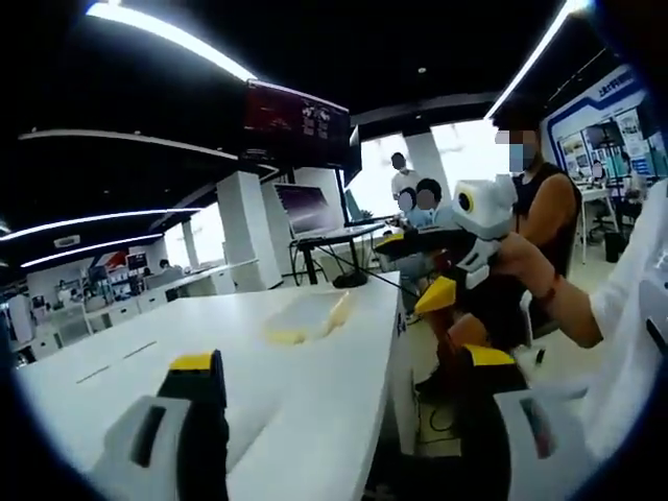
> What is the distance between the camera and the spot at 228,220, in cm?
About 414.4 cm
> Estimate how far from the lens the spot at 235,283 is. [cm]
About 412.6 cm
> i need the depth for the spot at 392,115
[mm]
About 3682 mm
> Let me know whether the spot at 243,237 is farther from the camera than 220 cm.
Yes
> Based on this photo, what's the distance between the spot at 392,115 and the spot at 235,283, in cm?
About 464.3 cm
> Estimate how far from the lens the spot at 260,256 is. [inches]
About 165.2 in
